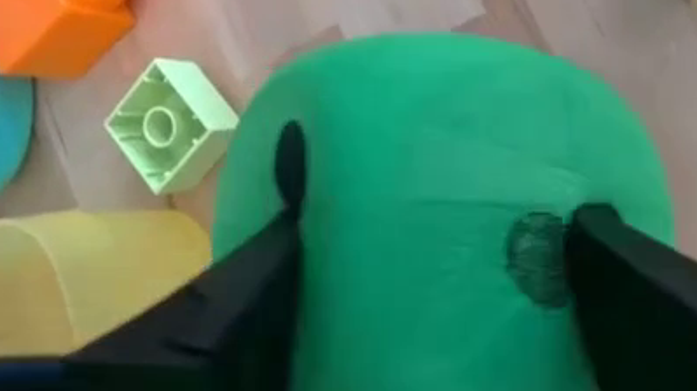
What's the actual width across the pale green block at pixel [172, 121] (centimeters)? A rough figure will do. about 3 cm
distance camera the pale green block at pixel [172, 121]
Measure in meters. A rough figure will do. about 0.16 m
